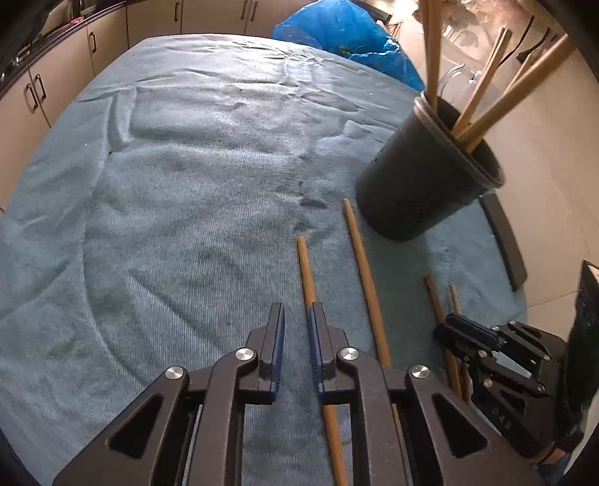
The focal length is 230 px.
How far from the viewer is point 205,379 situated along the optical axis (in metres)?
0.067

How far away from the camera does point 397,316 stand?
0.156 meters

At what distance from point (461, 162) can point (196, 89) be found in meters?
0.251

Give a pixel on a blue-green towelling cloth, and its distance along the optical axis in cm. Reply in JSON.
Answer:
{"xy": [187, 179], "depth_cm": 14.7}

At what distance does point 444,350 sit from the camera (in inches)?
6.24

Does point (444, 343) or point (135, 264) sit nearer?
point (135, 264)

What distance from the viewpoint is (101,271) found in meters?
0.106

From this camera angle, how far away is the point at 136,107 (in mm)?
156

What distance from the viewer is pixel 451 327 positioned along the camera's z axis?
147mm

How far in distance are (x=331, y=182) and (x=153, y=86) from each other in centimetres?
23.1

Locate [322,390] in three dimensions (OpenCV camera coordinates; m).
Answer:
(0.008, 0.046, 0.064)

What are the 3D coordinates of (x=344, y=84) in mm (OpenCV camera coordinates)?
(68, -240, 265)

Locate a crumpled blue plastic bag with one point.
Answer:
(347, 33)

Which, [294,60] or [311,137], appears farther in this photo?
[294,60]

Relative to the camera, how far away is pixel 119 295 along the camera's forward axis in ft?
0.350

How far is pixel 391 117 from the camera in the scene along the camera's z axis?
0.866 feet

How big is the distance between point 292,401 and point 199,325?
0.232ft

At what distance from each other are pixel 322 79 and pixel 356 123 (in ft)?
0.333

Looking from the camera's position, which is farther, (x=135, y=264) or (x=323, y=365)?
(x=135, y=264)
